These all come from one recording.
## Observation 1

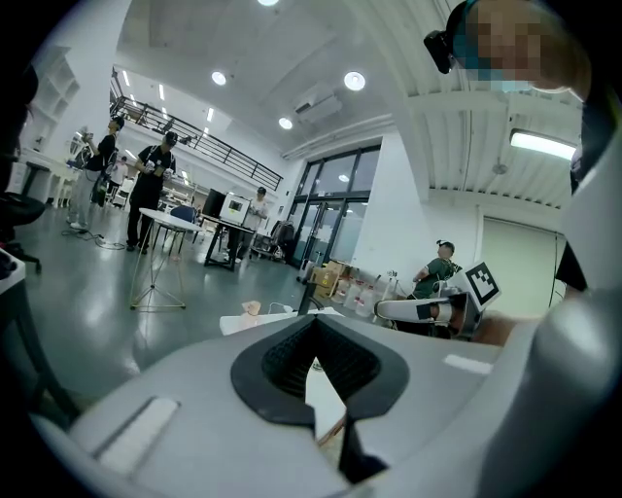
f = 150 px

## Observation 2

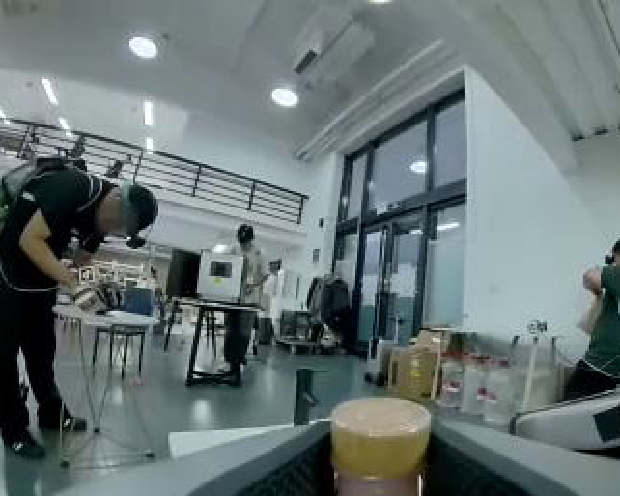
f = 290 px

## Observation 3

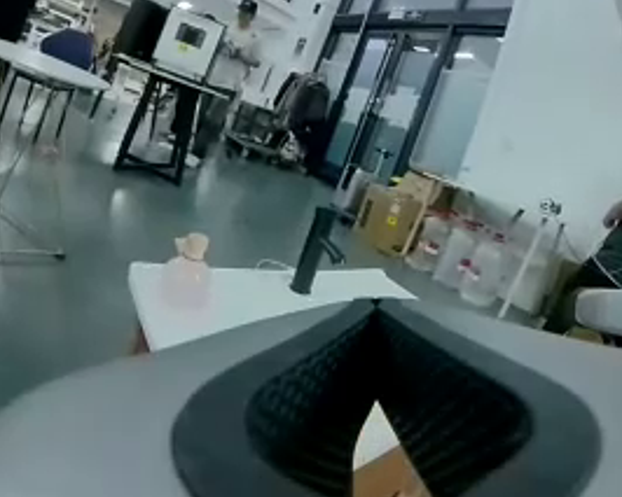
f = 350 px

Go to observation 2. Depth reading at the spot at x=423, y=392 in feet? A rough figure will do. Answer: The spot at x=423, y=392 sits about 8 ft away.
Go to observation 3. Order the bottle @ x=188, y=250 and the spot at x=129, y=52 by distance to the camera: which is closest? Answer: The bottle @ x=188, y=250, I think.
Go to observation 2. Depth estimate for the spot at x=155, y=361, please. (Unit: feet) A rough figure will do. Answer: Approximately 10 ft.
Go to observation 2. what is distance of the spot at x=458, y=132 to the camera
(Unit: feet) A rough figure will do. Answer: Looks like 13 ft.
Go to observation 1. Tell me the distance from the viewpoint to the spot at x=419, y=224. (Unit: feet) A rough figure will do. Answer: It's about 8 ft away.
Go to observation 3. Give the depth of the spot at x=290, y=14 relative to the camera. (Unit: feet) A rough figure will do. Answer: Maybe 17 ft.
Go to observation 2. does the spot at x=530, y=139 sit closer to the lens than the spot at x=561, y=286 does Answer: no
